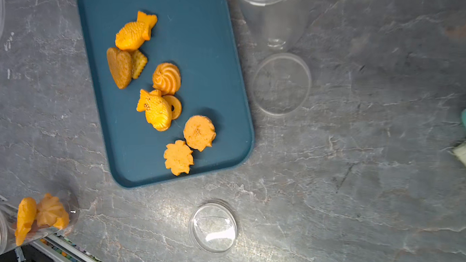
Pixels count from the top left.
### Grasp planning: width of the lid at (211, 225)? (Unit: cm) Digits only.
6.3

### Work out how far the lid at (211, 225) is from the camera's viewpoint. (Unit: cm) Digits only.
30.4

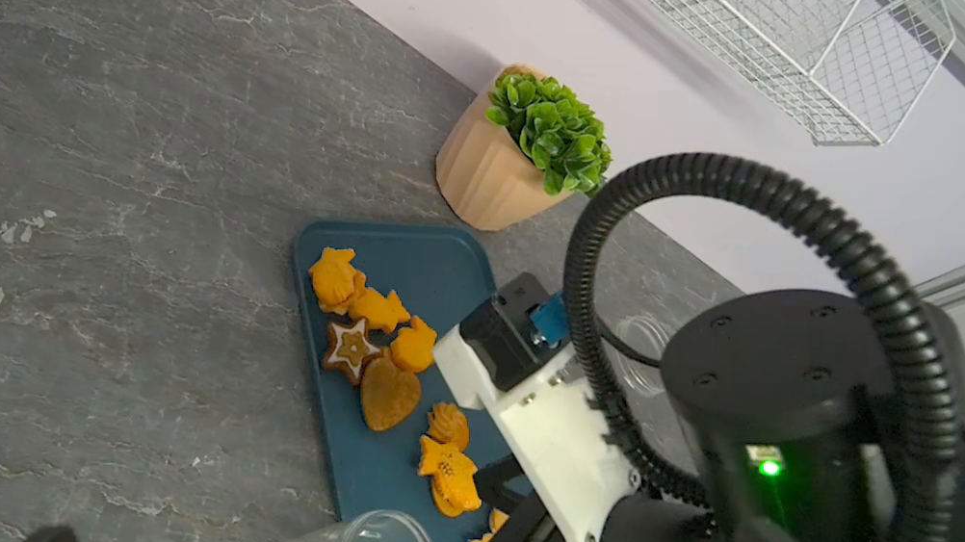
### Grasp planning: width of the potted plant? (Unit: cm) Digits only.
16.3

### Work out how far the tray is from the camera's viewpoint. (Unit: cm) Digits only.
62.1

